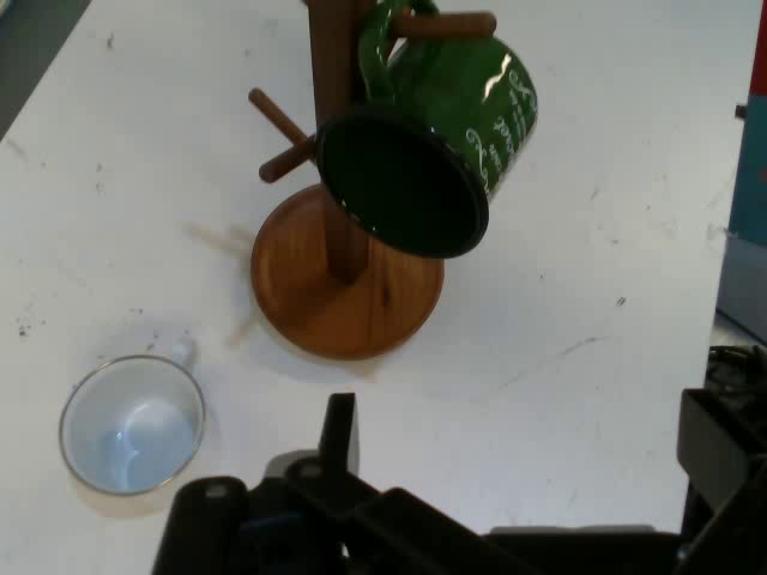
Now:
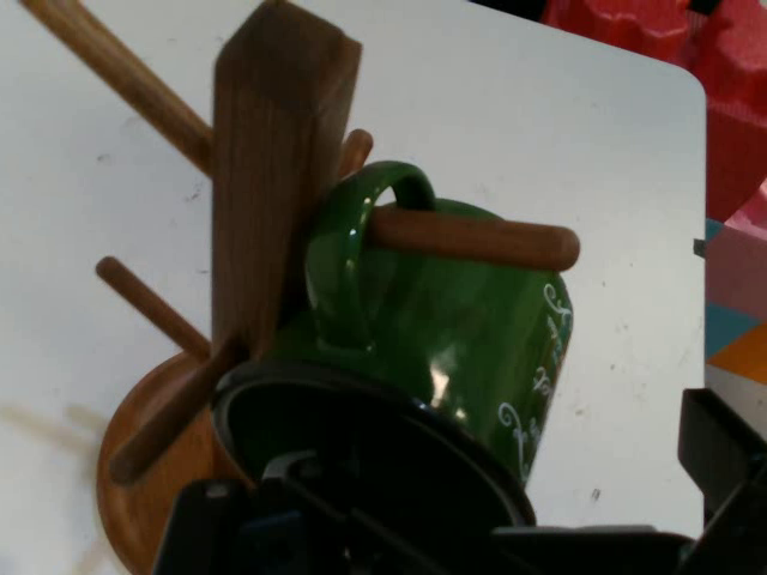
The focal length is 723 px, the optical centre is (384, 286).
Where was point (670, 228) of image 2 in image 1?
[716, 96]
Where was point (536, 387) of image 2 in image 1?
[495, 128]
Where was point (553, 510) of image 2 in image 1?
[584, 309]
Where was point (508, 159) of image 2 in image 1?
[574, 42]
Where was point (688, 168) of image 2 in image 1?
[740, 45]
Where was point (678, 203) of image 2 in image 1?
[727, 75]
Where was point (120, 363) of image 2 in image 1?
[264, 198]
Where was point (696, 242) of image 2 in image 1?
[739, 108]
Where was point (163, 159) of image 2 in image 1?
[293, 52]
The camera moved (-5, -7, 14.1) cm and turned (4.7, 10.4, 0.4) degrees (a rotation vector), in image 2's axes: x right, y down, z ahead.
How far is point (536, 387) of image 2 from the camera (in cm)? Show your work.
In image 1: (495, 128)
Lens distortion: small
Without the rotation = (495, 128) rotated by (-4.7, -10.4, -0.4) degrees = (361, 190)
Parallax in y = 190 - 387 = -197 px
Pixels from centre = 190 - 286 = -96 px
Depth = (focal length × move down - pixels from centre × move ahead) / parallax = (723 × (-7) - (-96) × 14.1) / (-197) = (-5061 - (-1353.6)) / (-197) = -3707.4 / (-197) = 18.8 cm
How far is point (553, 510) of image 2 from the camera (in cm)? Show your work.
In image 1: (584, 309)
Lens distortion: small
Without the rotation = (584, 309) rotated by (-4.7, -10.4, -0.4) degrees = (449, 366)
Parallax in y = 366 - 510 = -144 px
Pixels from centre = 366 - 286 = 80 px
Depth = (focal length × move down - pixels from centre × move ahead) / parallax = (723 × (-7) - 80 × 14.1) / (-144) = (-5061 - 1128) / (-144) = -6189 / (-144) = 43.0 cm
